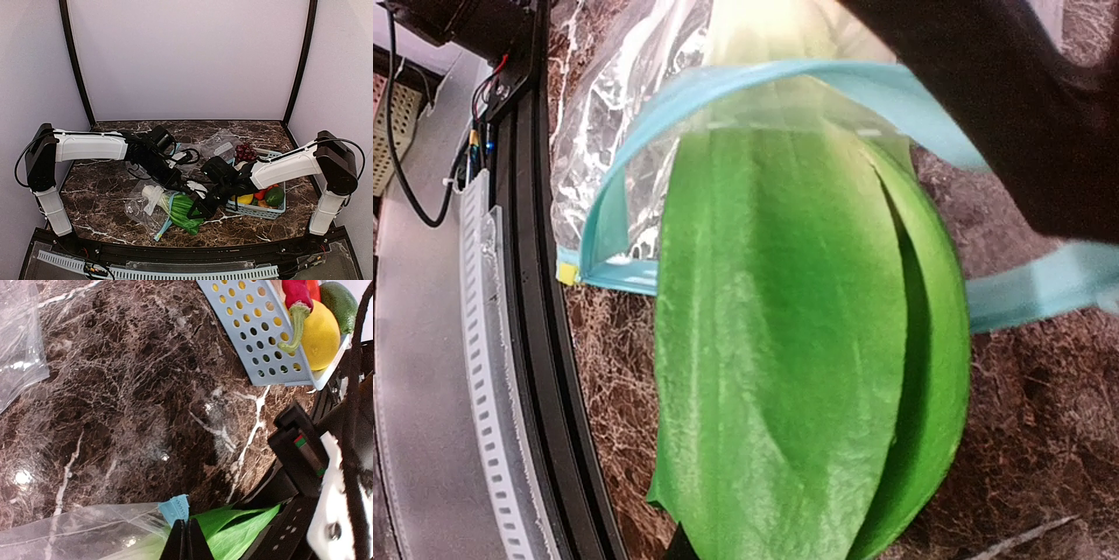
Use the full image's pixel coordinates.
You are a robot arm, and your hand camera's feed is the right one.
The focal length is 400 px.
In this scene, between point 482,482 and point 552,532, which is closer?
point 552,532

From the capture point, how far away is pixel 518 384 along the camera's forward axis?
0.679ft

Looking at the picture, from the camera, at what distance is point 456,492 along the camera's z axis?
239mm

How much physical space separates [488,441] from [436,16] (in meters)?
0.333

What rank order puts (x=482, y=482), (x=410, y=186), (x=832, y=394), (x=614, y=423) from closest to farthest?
(x=832, y=394) → (x=614, y=423) → (x=482, y=482) → (x=410, y=186)

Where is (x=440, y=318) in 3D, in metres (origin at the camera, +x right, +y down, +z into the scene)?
(-0.255, 0.033, 0.280)

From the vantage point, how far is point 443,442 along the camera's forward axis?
256mm

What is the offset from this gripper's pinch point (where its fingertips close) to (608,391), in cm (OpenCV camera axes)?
(-5.8, -0.1, 7.8)

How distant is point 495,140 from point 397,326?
280 mm

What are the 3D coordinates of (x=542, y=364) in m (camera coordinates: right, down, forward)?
(-0.106, 0.046, 0.199)

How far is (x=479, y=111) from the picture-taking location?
29.7 cm

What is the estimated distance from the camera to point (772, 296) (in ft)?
0.157

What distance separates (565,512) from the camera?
74mm

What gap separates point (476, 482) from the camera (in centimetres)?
22.3

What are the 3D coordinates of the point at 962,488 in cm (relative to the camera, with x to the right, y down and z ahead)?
(7.0, 6.5, 9.8)

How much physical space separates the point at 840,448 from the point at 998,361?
0.302 feet

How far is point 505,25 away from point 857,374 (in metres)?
0.402

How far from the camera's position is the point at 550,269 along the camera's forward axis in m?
0.208

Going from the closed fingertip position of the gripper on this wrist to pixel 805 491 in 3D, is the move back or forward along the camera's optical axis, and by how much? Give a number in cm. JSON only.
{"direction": "back", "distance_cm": 5.5}

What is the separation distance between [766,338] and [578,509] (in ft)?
0.242

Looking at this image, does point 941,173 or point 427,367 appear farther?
point 427,367

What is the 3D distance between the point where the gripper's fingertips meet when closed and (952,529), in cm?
5.5

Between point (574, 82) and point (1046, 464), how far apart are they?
0.317 meters

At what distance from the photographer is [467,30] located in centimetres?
25.1

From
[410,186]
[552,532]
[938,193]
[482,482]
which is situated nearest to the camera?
[552,532]

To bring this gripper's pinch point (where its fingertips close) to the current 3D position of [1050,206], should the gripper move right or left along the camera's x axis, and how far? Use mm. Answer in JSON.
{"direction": "right", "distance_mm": 32}

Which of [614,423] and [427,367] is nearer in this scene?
[614,423]
